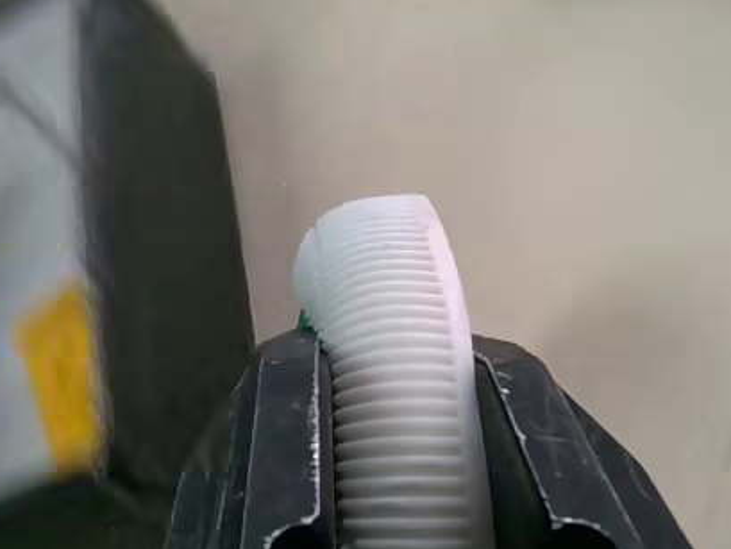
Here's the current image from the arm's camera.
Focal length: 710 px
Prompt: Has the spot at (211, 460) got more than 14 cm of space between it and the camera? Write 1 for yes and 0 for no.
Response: 0

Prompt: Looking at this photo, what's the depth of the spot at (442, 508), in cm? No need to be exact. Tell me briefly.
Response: The spot at (442, 508) sits about 7 cm away.

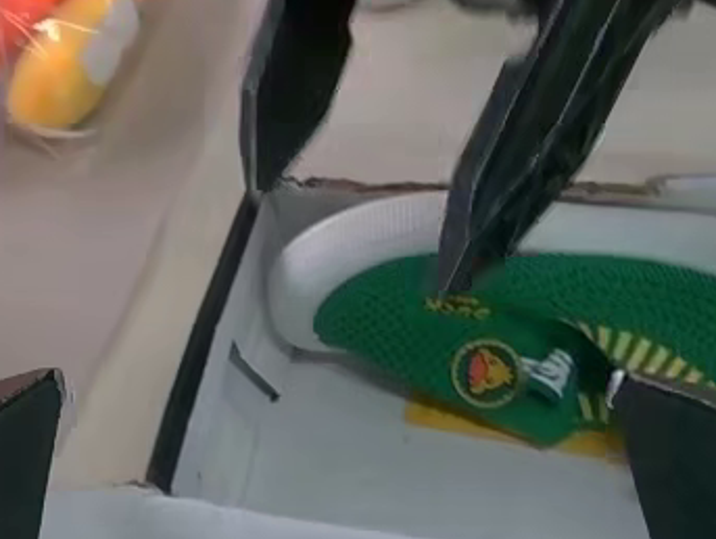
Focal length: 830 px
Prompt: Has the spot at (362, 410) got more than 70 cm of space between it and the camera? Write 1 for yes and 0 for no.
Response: 0

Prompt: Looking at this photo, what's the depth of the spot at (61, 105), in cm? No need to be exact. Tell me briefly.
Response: The spot at (61, 105) sits about 41 cm away.

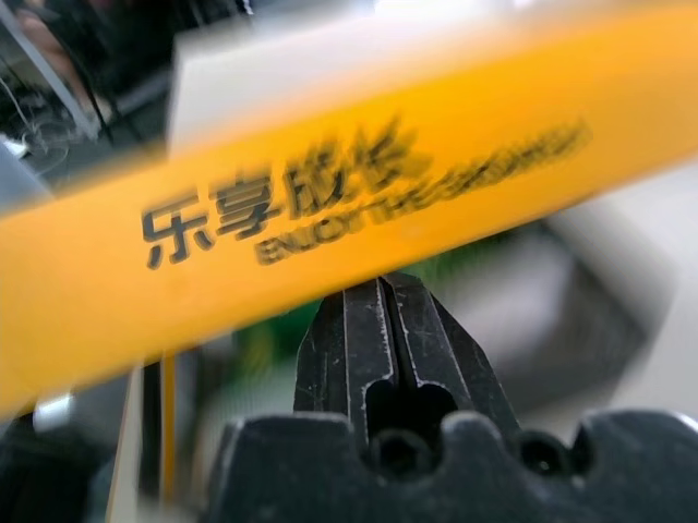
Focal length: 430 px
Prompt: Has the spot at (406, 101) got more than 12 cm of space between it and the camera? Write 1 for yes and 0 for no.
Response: 0

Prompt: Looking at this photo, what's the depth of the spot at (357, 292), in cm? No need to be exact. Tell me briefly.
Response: The spot at (357, 292) sits about 7 cm away.

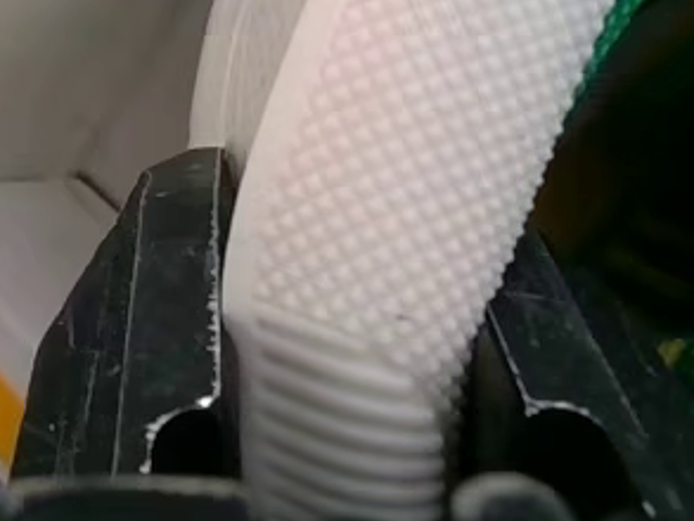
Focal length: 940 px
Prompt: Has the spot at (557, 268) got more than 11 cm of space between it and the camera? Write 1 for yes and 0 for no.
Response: 0

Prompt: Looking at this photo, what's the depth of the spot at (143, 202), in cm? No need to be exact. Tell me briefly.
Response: The spot at (143, 202) sits about 8 cm away.

